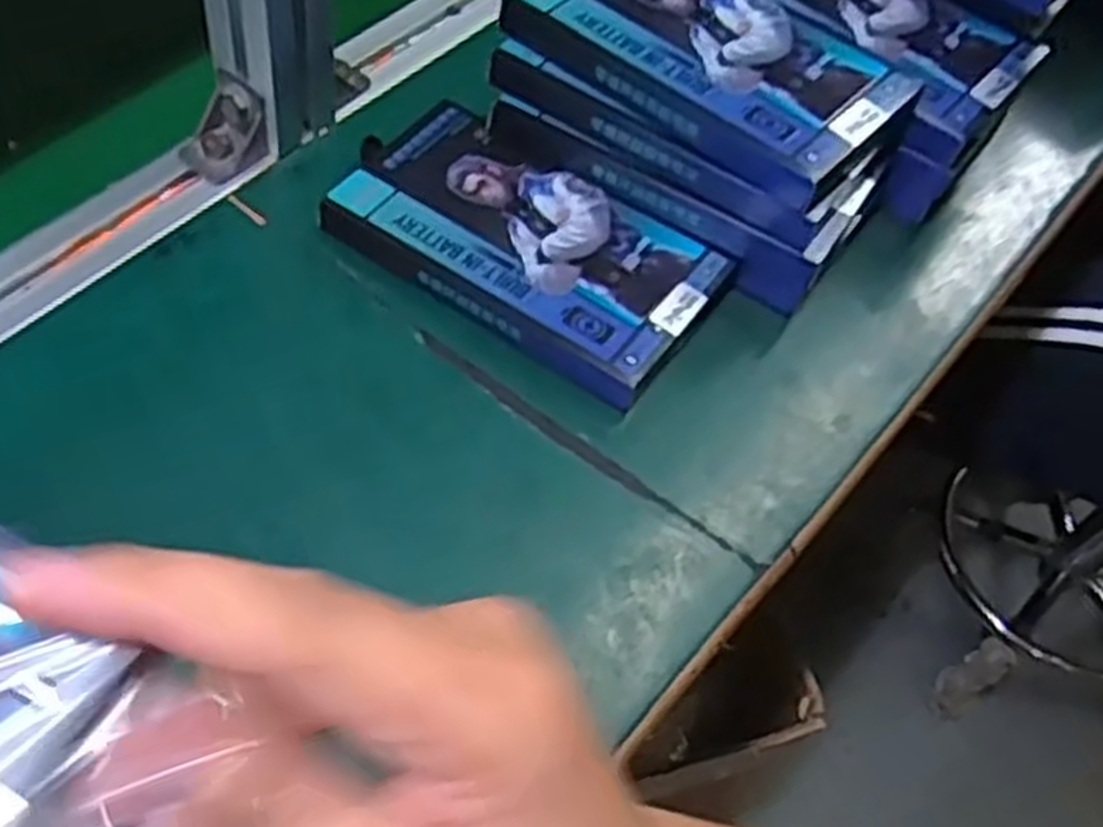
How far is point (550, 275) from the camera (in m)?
0.447
